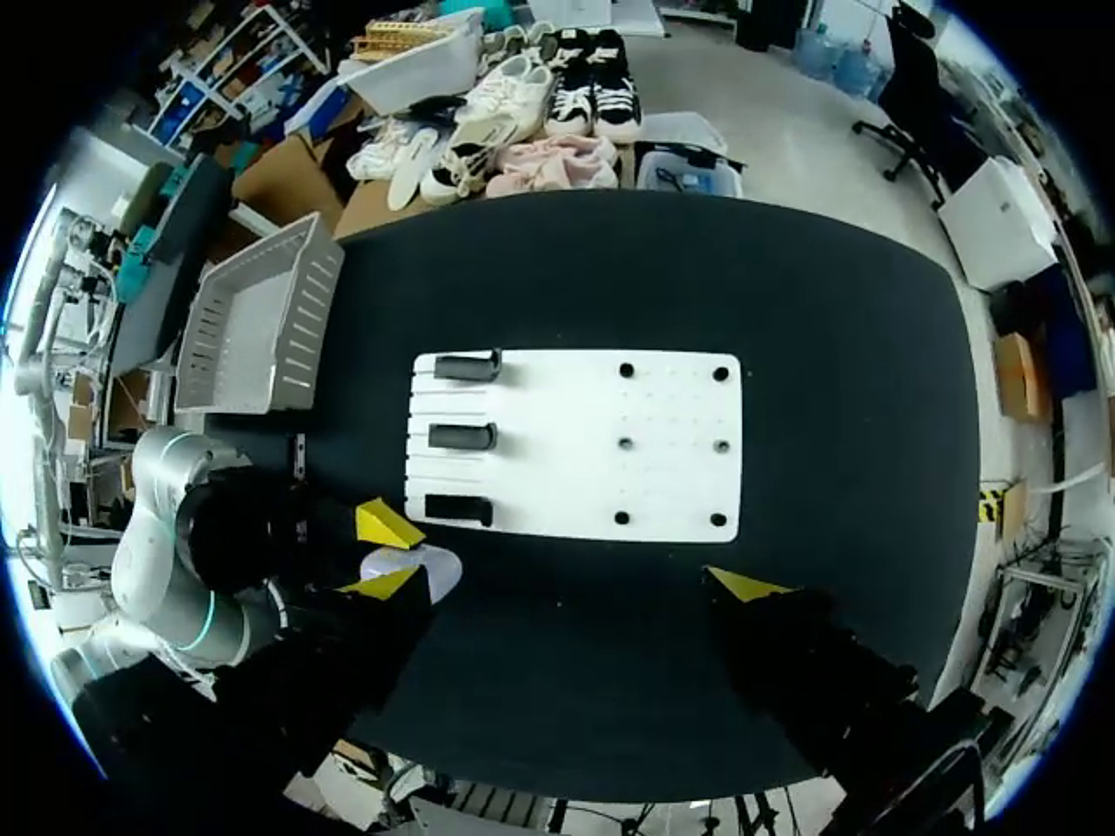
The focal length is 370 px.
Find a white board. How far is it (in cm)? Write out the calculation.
Position in the image: (560, 474)
Endpoints: (572, 537), (577, 351)
Span in the image = √((577 − 572)² + (537 − 351)²) = 186 px
Actual span ≈ 15.8 cm
Depth = focal length × actual span / span in the image = 370 × 15.8 / 186 = 31.4 cm
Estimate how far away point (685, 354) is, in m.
0.295
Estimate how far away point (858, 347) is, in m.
0.276
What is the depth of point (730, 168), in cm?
82.9
